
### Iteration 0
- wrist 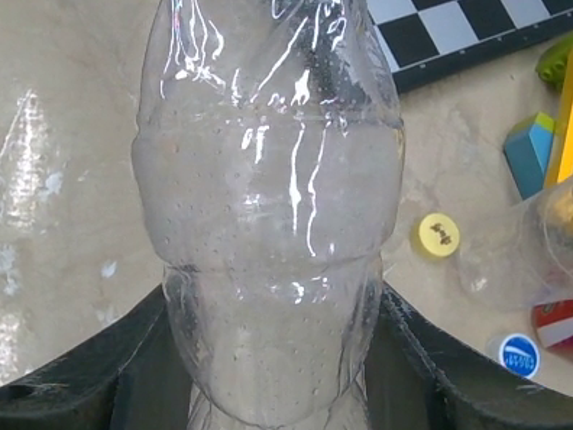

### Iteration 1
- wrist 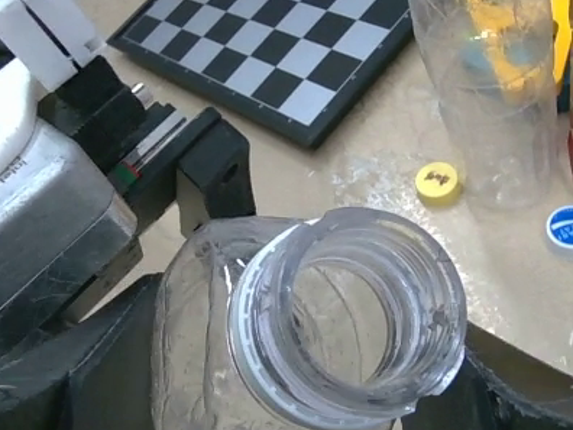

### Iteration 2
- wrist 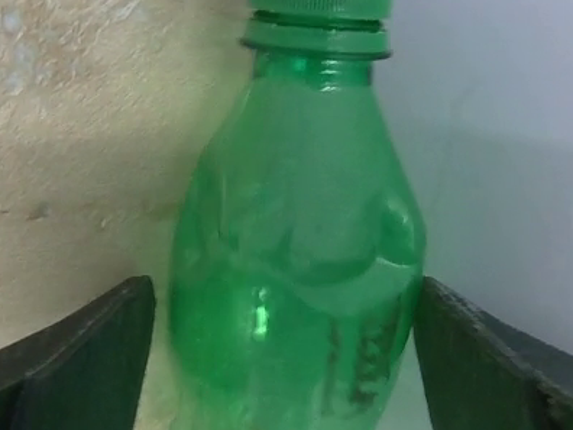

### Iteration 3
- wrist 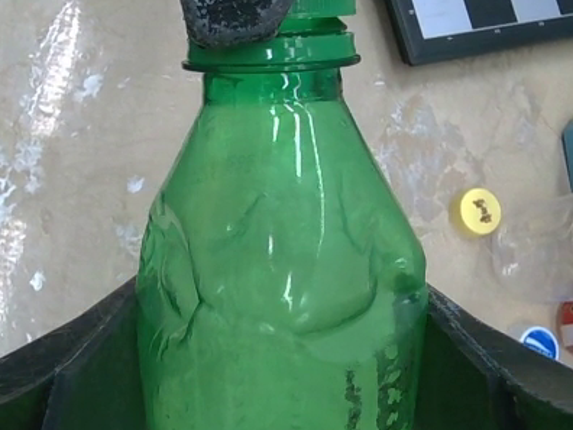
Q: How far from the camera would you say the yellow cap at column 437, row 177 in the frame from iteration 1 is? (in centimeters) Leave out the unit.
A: 38.4
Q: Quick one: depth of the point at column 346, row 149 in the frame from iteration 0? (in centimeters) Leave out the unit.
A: 9.8
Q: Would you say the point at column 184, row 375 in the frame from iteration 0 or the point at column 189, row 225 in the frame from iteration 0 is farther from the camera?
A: point at column 184, row 375 in the frame from iteration 0
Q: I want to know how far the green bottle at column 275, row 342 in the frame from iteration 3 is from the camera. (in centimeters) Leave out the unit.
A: 9.4
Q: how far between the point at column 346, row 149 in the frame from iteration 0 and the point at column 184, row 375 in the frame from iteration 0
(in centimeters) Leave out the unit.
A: 5.9
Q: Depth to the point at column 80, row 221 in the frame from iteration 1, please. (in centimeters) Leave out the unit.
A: 10.7
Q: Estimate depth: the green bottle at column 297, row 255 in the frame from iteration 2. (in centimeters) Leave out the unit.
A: 11.8
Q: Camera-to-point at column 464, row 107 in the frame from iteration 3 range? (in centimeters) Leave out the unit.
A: 37.0
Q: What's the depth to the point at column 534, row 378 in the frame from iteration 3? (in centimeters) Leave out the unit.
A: 8.0
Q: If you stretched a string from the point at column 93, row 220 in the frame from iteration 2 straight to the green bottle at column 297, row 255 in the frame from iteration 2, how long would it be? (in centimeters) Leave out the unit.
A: 5.7
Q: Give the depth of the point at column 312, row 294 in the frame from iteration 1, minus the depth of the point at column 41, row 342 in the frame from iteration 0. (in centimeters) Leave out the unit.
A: -19.7
